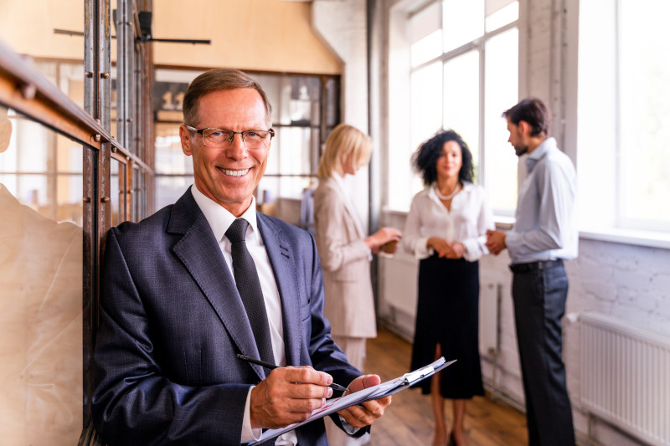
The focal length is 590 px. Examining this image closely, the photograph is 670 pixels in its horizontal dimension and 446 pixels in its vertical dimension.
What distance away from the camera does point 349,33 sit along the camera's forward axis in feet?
21.0

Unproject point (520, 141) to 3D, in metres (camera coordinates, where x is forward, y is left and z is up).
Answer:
(2.97, -0.93, 0.41)

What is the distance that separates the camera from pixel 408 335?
19.1 feet

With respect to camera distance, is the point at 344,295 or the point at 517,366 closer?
the point at 344,295

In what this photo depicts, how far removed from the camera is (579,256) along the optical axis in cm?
331

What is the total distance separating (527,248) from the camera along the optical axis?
2852 millimetres

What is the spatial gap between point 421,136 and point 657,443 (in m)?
4.17

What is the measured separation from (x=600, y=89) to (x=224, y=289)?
289cm

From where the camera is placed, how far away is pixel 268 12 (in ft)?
20.4

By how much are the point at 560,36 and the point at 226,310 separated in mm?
2985

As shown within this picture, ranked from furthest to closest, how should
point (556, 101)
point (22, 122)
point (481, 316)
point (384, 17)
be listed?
point (384, 17) > point (481, 316) > point (556, 101) > point (22, 122)

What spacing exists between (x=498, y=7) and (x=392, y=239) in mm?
2242

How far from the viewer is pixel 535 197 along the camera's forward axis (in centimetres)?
289

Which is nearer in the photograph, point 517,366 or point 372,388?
point 372,388

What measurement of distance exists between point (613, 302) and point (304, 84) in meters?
4.25

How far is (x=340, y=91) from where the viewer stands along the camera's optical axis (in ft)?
21.5

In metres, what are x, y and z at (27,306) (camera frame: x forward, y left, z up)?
(0.66, 0.34, -0.09)

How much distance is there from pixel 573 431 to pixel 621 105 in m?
1.81

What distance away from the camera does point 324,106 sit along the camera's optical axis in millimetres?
6520

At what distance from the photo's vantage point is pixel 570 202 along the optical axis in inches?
111

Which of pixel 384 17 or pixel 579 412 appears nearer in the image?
pixel 579 412

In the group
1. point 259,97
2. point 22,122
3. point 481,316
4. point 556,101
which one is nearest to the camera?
point 22,122

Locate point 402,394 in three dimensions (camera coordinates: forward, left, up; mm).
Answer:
(4195, -476, -1212)
